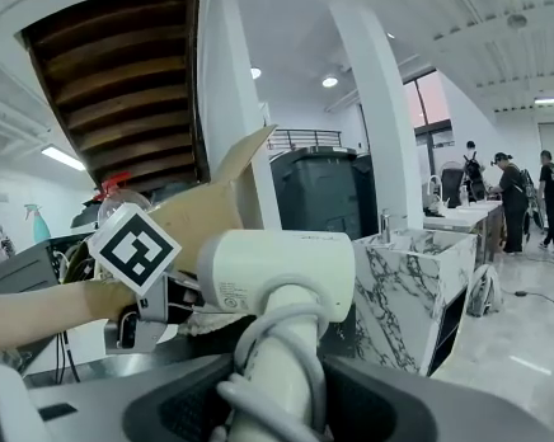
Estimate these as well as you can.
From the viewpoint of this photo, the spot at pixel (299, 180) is 110.4 centimeters away.
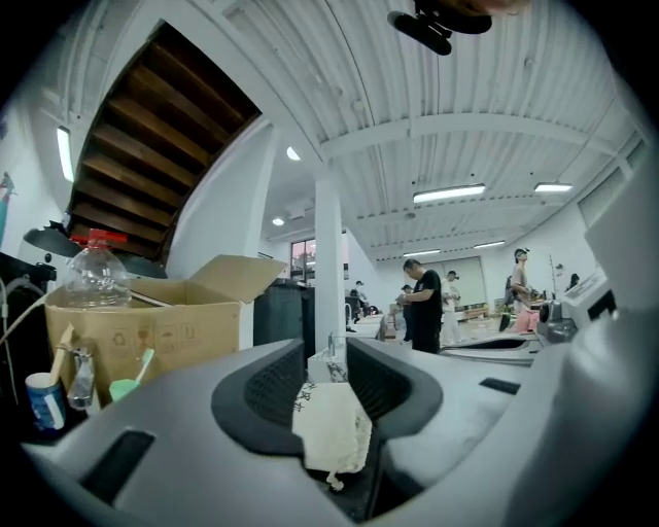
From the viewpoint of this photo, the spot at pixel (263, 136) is 113.2 centimeters away.
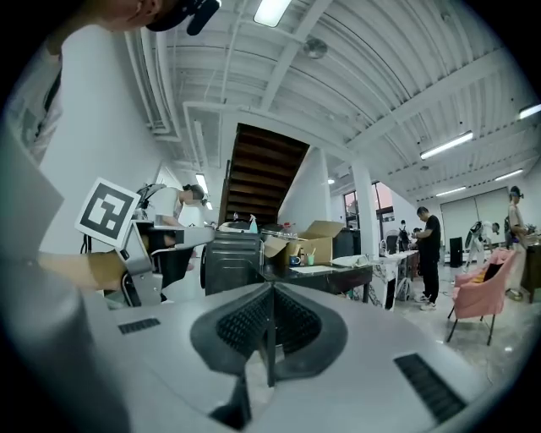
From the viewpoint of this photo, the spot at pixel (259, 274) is 79.9 centimeters away.
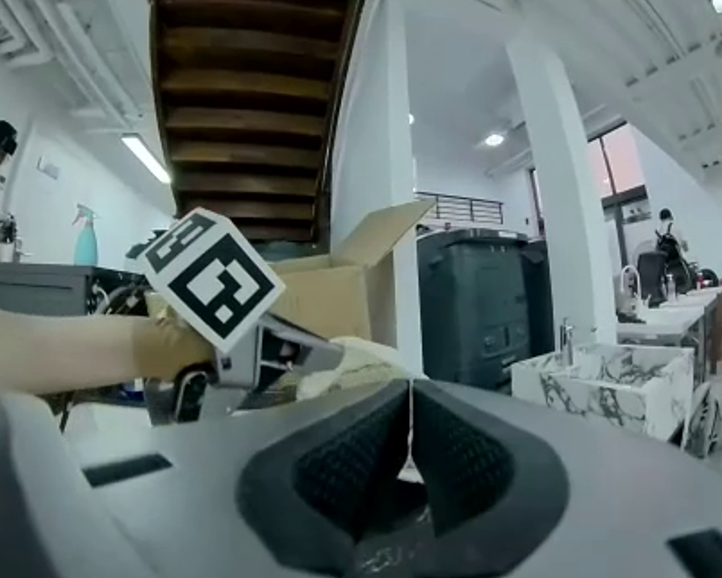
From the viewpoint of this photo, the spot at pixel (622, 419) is 43.2 centimeters away.
